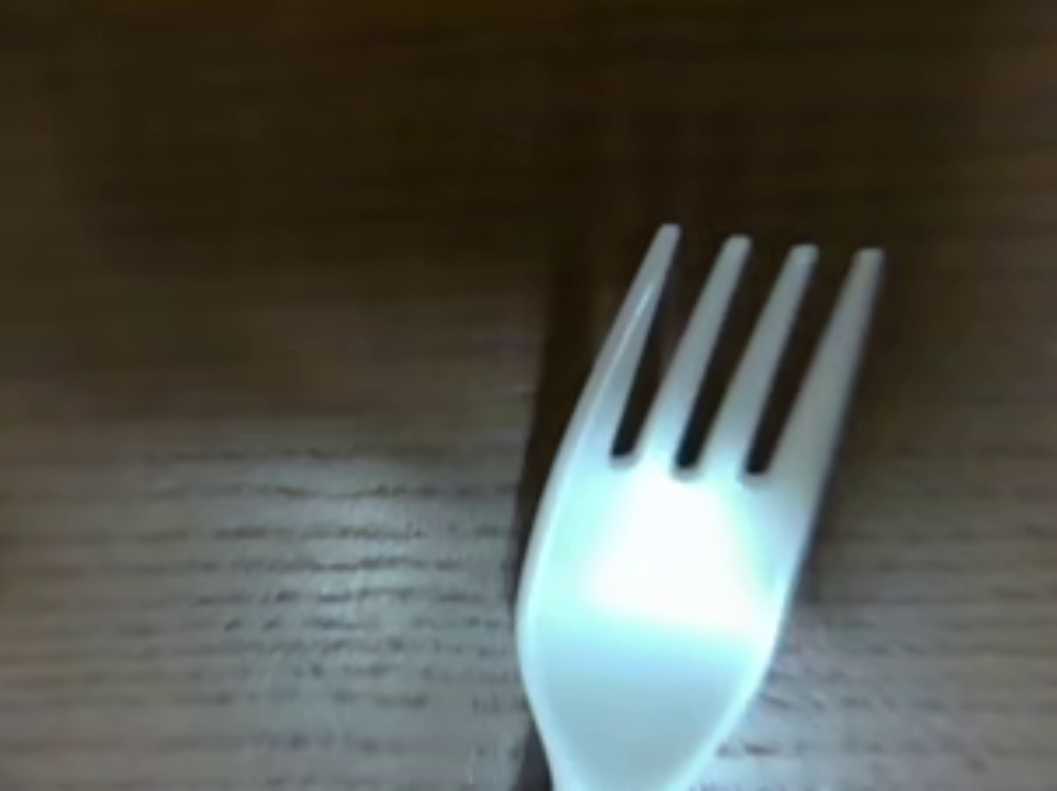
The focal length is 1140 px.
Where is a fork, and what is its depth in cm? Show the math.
Pixel: (670, 540)
Endpoints: (518, 649), (737, 723)
Span in pixels = sqrt((737 - 518)**2 + (723 - 649)**2) = 231 px
Actual span ~ 2.3 cm
Distance = focal length * actual span / span in pixels = 1140 * 2.3 / 231 = 11.4 cm
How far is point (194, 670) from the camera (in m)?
0.122
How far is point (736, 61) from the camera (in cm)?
9.4
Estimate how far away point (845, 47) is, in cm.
9.3
